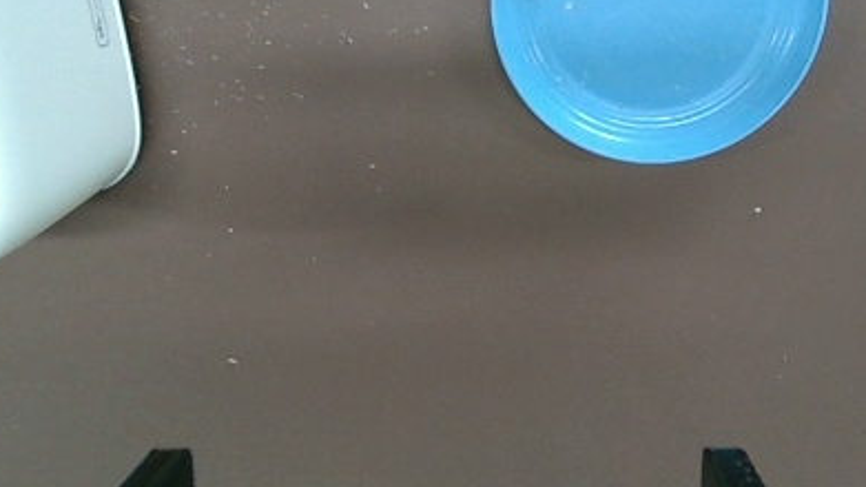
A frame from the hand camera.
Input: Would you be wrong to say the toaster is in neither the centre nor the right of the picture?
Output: no
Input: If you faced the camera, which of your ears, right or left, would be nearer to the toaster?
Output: right
